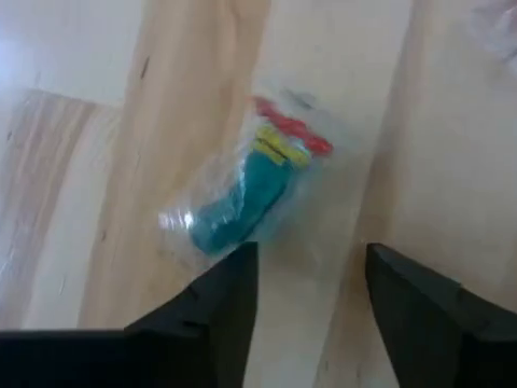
what sideways move puts the gripper in line with the teal candy at <241, 199>?

0.022m left

What's the vertical misalignment between the gripper heading and the teal candy at <241, 199>, seen in the wrist cam?

0.018m up

